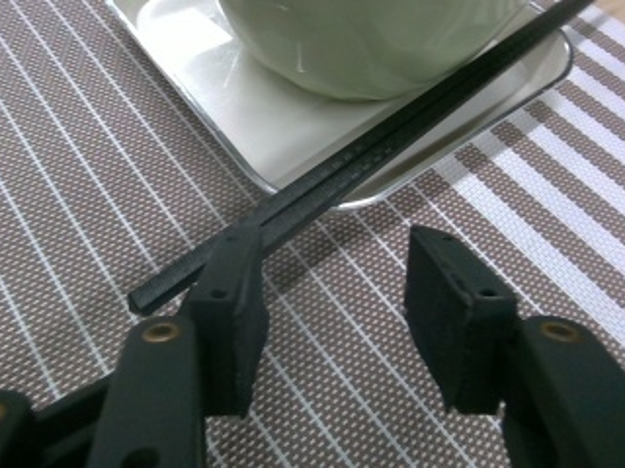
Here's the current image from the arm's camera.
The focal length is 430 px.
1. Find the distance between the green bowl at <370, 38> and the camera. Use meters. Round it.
Close to 0.11 m.
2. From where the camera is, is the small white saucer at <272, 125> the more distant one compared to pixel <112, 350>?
Yes.
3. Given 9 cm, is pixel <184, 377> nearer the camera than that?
Yes.
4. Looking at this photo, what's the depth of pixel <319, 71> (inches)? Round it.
About 5 in.
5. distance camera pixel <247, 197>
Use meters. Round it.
0.14 m.
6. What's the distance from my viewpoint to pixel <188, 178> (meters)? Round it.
The depth is 0.14 m.
